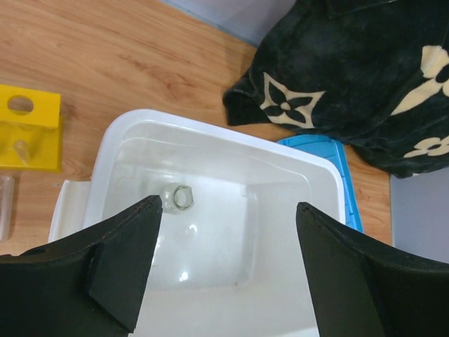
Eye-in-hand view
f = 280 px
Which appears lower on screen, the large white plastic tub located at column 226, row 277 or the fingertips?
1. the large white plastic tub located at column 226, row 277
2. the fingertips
1.
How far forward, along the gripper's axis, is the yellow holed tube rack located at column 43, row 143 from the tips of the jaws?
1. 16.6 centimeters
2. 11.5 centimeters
1.
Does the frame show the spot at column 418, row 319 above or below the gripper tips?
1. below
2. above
1.
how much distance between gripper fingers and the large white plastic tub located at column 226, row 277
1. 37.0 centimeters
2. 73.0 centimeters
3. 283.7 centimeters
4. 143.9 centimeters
1.
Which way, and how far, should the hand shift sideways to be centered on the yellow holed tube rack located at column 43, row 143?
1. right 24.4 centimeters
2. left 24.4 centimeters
2.
